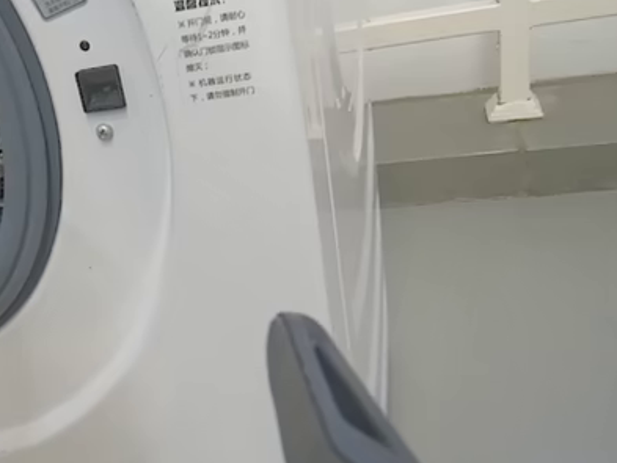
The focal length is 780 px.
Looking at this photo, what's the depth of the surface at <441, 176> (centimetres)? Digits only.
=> 97
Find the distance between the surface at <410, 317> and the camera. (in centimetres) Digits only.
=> 86
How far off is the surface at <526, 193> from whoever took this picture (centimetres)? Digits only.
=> 99
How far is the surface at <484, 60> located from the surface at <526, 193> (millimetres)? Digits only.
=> 177
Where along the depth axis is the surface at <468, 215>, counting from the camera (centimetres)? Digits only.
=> 100
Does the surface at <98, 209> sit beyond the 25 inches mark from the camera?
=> No.
